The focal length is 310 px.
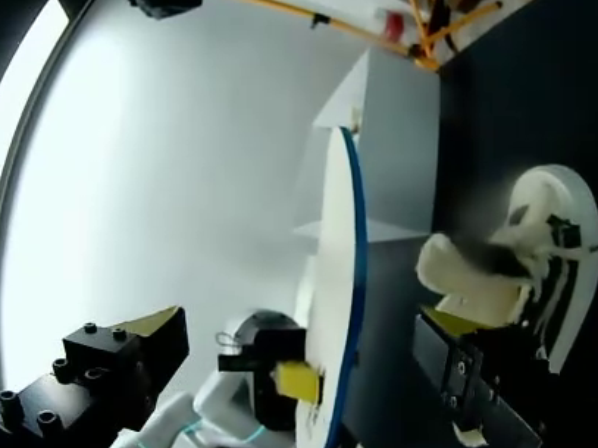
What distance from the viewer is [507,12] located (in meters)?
1.030

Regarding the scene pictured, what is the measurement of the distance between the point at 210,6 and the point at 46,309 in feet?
7.075

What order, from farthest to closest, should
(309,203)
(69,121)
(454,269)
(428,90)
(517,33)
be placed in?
(69,121), (309,203), (428,90), (517,33), (454,269)

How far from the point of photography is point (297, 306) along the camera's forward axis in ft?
5.291

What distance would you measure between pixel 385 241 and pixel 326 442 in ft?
1.463

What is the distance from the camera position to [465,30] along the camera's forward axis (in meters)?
1.392

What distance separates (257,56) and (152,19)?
0.777 m

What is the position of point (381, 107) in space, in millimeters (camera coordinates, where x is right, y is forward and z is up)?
(123, 430, 172)

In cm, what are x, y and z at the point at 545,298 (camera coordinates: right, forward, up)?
(17.5, 16.6, -5.7)

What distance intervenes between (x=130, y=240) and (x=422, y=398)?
155.1cm

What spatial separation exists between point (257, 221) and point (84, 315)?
1.146 m

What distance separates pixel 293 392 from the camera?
0.197 m

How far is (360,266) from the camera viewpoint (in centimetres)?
14.7

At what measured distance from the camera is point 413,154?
438mm

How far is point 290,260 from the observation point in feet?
5.463

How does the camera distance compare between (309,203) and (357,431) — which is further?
(309,203)

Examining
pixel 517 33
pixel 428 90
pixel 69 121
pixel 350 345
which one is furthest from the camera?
pixel 69 121

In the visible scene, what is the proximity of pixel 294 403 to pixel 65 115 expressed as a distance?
194.1 cm

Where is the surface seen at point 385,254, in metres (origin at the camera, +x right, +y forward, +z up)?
(0.159, 0.556, -0.058)

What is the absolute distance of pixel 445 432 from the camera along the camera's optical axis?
279 mm

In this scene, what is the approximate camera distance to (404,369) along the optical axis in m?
0.406

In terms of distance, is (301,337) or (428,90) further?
(428,90)

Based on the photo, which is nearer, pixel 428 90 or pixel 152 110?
pixel 428 90
